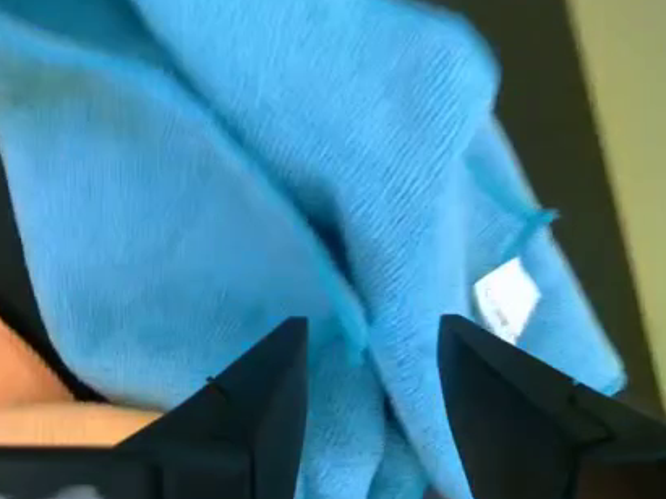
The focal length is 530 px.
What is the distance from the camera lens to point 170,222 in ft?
0.46

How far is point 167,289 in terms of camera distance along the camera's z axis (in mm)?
144

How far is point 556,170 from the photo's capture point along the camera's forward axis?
209 millimetres

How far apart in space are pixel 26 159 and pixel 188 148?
0.134 ft

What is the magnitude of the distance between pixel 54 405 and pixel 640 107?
9.46 inches

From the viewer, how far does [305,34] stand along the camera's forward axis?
0.12m

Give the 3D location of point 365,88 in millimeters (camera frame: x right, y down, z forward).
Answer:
(7, -37, 120)

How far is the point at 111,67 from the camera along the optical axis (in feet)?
0.40

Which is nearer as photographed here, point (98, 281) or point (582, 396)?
point (582, 396)

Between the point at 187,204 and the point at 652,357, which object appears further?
the point at 652,357

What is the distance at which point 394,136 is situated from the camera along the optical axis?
123 mm

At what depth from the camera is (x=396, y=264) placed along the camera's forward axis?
5.15 inches

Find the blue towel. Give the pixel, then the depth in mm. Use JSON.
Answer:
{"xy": [206, 196], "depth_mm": 138}

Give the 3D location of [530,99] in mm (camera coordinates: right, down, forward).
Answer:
(75, -57, 200)

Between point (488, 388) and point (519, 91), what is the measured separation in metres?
0.15

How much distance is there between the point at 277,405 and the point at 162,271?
0.08 meters

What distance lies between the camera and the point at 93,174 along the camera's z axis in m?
0.13

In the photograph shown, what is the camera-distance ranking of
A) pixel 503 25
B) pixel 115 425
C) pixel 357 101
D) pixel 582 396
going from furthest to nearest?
pixel 503 25, pixel 115 425, pixel 357 101, pixel 582 396
